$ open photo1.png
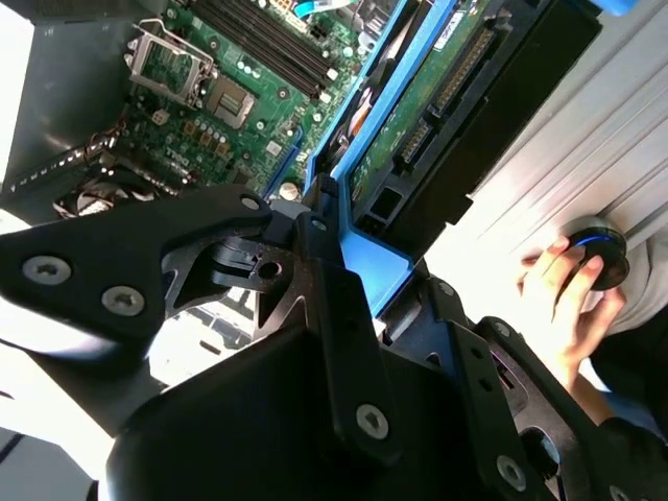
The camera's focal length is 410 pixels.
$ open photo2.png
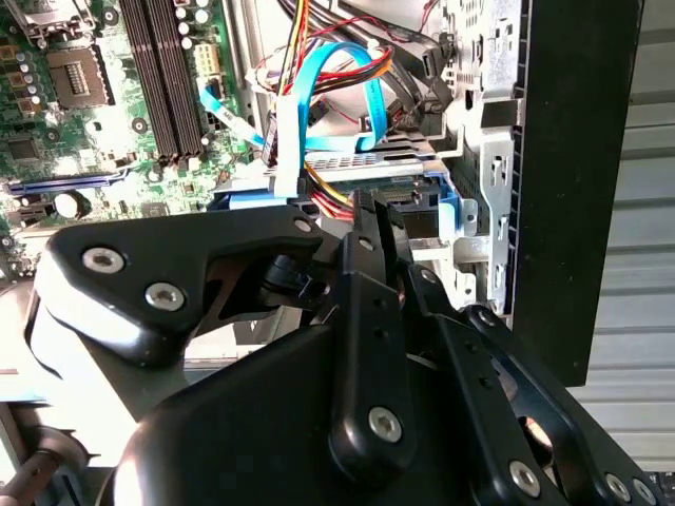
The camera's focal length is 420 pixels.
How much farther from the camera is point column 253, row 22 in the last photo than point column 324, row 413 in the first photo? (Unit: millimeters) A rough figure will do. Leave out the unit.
225
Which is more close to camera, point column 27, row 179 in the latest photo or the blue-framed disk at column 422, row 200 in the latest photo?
blue-framed disk at column 422, row 200 in the latest photo
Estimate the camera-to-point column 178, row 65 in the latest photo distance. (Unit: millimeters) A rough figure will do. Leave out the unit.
292
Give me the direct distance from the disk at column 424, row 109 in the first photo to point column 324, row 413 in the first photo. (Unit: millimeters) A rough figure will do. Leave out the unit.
89
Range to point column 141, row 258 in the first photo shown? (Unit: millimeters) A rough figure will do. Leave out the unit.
77
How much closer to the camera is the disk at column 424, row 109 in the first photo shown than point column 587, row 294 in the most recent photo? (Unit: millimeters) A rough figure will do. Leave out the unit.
53
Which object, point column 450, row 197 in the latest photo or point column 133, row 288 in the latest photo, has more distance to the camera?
point column 450, row 197 in the latest photo
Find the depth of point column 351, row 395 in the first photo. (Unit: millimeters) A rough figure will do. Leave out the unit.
68
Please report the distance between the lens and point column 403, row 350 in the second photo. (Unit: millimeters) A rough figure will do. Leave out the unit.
85
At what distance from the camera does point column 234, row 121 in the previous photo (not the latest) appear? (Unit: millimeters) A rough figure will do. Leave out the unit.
406
